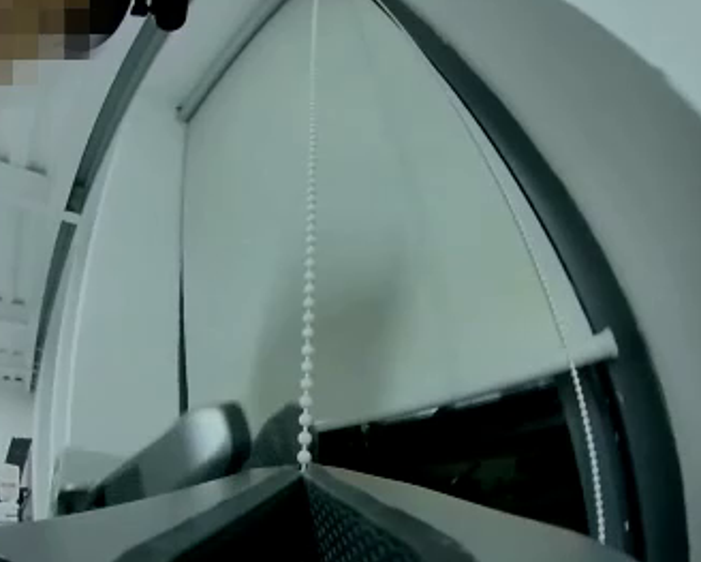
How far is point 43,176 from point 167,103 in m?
0.937

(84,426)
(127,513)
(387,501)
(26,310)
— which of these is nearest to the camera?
(127,513)

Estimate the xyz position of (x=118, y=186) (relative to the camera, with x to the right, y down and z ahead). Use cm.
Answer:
(-66.8, -28.9, 79.3)

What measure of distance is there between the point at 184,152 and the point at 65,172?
35.44 inches

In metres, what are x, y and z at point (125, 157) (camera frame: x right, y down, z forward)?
(-0.700, -0.409, 0.854)

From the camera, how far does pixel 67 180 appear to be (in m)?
1.328

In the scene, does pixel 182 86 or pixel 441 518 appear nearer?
pixel 441 518

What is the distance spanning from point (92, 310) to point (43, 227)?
165.2 centimetres

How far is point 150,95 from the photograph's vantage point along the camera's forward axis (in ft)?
3.434

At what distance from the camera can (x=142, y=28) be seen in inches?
36.45

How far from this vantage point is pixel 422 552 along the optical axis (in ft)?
0.181

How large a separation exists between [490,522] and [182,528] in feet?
0.243

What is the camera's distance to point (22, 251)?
5.156 feet

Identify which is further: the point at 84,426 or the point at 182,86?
the point at 182,86

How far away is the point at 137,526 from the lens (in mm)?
53

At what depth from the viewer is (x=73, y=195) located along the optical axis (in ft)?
4.776

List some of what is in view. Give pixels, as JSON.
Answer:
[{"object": "bead chain", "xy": [310, 195]}]

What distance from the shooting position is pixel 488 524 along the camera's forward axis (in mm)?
64
